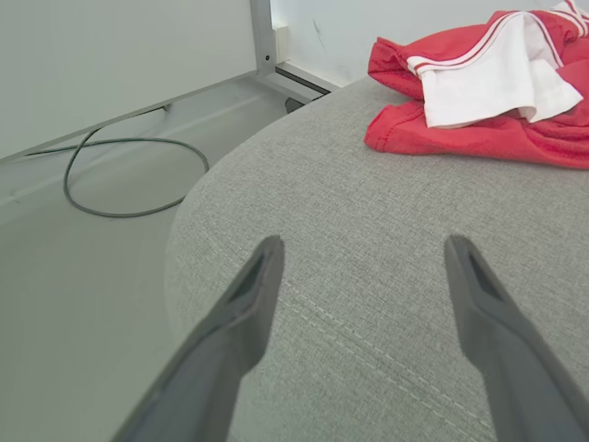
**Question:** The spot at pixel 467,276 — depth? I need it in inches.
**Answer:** About 3 in

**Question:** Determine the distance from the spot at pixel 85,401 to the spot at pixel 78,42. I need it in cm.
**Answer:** About 56 cm

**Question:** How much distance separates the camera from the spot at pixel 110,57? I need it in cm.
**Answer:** About 75 cm

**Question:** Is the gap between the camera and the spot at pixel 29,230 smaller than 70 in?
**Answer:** Yes

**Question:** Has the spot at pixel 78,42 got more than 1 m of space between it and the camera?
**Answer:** No

